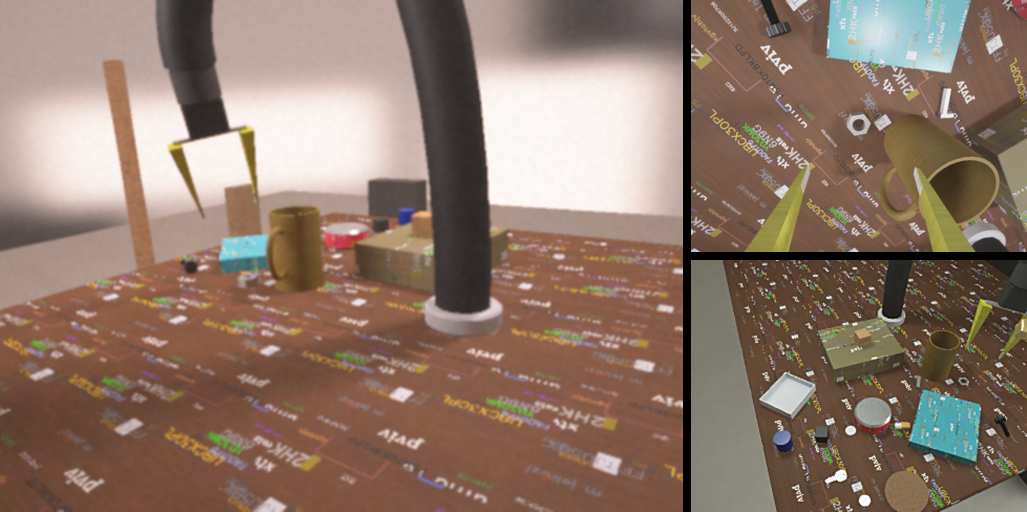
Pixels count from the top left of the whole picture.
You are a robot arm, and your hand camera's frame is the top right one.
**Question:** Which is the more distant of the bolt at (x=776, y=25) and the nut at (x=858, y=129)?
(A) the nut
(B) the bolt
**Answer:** (A) the nut

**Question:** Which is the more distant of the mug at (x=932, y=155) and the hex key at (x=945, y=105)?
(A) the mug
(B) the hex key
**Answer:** (B) the hex key

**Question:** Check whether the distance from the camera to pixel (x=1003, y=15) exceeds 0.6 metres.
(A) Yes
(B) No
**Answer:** (B) No

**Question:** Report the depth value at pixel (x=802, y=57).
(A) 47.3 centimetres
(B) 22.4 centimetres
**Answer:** (B) 22.4 centimetres

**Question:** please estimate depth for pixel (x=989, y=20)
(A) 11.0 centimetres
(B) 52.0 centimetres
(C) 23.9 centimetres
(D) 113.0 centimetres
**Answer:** (C) 23.9 centimetres

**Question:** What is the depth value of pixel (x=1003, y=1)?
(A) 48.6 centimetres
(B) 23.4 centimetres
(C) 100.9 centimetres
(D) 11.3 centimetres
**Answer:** (B) 23.4 centimetres

